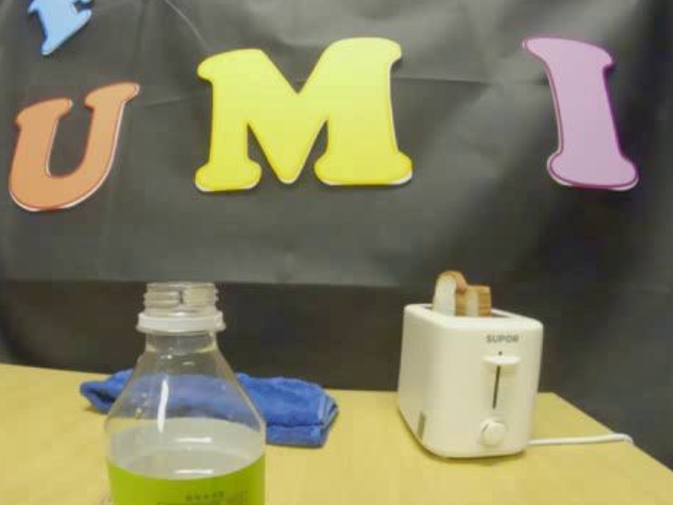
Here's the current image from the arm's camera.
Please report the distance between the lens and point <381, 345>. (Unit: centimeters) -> 68
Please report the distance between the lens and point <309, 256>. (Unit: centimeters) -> 71
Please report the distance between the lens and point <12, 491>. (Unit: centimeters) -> 28
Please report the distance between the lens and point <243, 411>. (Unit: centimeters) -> 15
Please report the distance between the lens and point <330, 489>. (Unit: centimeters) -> 36
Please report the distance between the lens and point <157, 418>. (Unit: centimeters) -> 14
